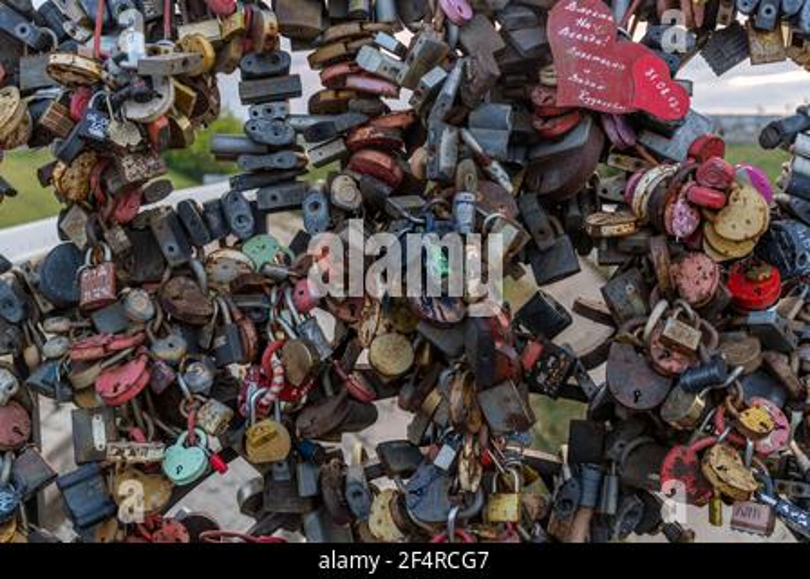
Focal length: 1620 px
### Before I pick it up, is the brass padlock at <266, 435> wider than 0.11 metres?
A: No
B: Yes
A

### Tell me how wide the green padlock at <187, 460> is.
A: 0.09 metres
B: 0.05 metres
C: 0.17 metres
B

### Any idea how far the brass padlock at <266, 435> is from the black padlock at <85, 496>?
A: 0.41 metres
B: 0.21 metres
B

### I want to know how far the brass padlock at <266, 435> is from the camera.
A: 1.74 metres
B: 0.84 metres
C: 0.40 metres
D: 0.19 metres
A

